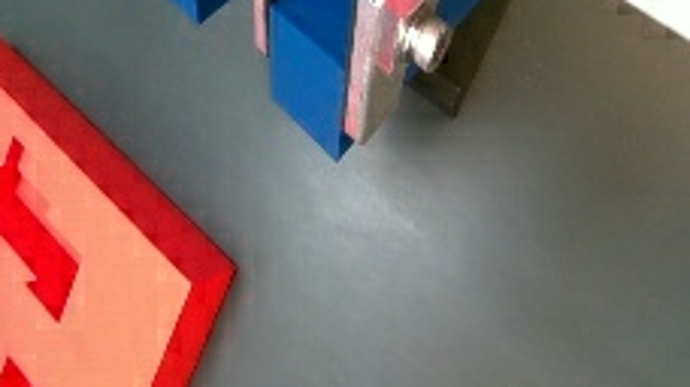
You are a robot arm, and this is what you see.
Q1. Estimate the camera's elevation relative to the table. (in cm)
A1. 26.0

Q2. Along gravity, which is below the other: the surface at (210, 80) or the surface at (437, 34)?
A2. surface at (210, 80)

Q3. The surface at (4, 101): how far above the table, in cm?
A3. 5.4

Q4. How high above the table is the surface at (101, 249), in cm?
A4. 5.4

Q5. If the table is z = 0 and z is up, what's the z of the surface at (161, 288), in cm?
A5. 5.4

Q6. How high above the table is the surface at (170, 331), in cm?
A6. 5.4

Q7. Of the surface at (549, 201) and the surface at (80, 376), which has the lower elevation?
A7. surface at (549, 201)

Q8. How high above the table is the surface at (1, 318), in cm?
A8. 4.4

